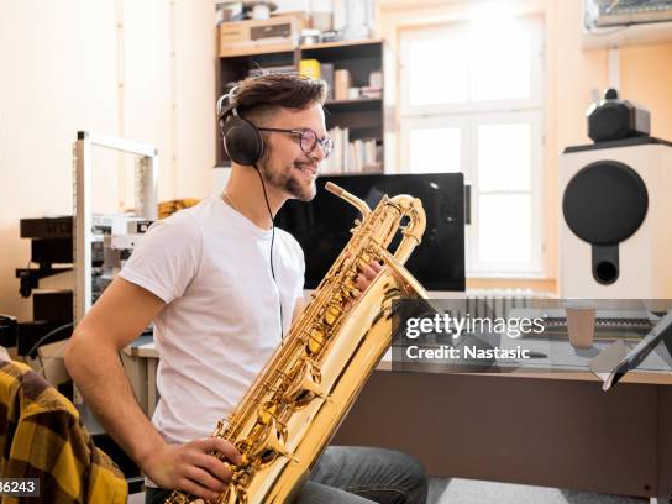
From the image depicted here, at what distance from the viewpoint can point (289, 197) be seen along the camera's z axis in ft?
4.66

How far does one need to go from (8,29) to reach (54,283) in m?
1.16

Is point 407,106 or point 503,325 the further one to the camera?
point 407,106

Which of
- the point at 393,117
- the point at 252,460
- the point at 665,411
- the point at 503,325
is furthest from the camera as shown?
the point at 393,117

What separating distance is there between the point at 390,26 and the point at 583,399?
3.63 metres

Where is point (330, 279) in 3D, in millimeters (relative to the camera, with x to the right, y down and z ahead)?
(-12, 60, 1369)

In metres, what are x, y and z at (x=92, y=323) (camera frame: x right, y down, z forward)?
(-0.43, 0.13, 1.12)

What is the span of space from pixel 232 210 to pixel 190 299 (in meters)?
0.22

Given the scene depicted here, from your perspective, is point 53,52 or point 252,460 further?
point 53,52

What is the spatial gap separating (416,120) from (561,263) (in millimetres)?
2883

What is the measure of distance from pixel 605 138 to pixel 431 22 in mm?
2962

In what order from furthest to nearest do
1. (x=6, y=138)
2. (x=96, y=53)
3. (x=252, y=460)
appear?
1. (x=96, y=53)
2. (x=6, y=138)
3. (x=252, y=460)

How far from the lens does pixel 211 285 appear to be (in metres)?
1.24

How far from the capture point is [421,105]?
503 cm

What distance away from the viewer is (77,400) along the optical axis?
2178mm

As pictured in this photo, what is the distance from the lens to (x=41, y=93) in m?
2.98

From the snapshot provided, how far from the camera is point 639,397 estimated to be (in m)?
2.18

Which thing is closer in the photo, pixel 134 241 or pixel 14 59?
pixel 134 241

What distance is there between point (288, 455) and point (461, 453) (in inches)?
55.7

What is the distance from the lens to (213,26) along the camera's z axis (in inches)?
185

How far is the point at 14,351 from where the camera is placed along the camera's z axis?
265 cm

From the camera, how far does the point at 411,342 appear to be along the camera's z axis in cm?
160

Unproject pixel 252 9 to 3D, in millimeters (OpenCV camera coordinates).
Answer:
(-623, -1812, 4723)
